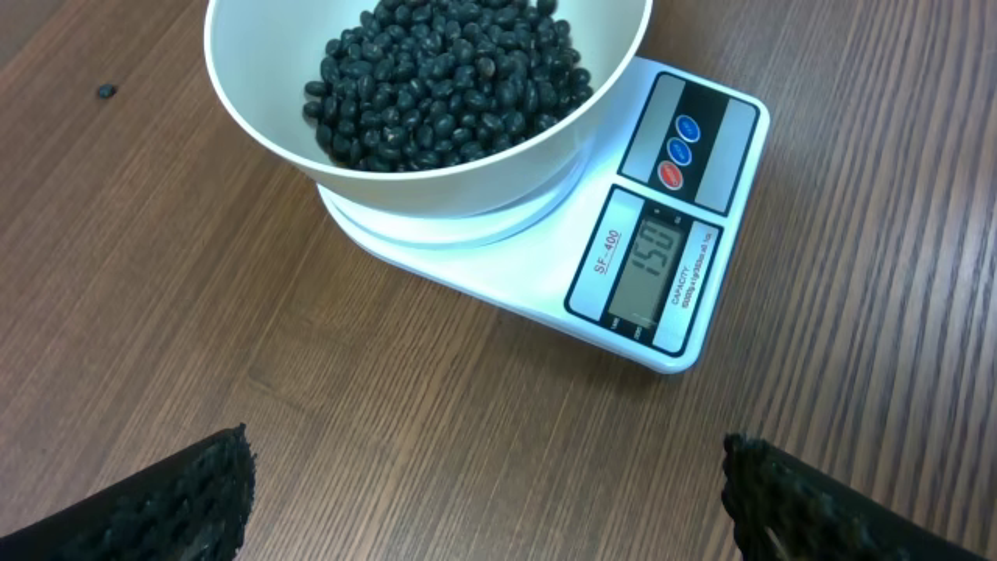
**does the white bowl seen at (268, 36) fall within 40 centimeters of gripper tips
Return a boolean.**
true

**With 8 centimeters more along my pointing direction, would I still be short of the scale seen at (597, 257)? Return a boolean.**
true

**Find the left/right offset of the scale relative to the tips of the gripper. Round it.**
right 4 centimeters

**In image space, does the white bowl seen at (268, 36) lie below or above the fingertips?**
above

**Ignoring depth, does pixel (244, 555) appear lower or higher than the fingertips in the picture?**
lower

